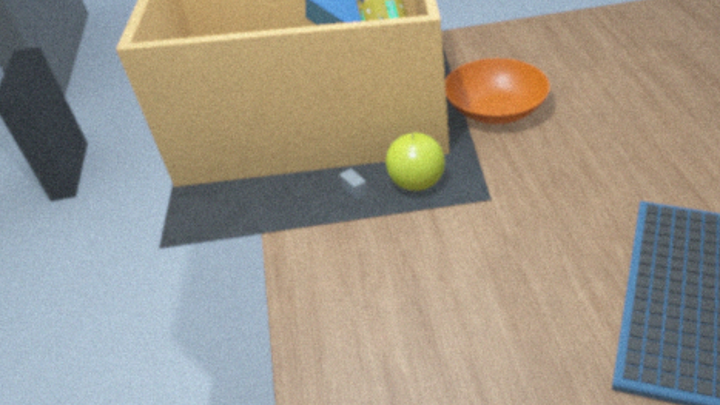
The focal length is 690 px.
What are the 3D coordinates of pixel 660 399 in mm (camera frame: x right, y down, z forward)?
(310, 206, 670)

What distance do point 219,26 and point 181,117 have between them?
28.7 centimetres

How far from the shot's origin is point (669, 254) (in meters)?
0.801

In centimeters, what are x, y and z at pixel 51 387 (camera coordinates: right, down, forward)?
(-72.1, 44.3, 180.9)

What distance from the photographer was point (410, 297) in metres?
0.833

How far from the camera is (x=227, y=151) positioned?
3.345 ft

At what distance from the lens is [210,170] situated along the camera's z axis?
1040 mm

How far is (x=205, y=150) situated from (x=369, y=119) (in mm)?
230

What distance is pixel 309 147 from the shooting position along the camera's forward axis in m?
1.018

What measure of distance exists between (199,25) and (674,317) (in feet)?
2.893

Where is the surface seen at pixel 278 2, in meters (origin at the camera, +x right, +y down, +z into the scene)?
(-0.129, -0.329, 1.178)

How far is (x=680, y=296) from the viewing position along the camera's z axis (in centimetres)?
74.8

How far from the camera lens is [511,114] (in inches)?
39.87

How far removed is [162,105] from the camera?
3.176 ft

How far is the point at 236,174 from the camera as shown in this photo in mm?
1047
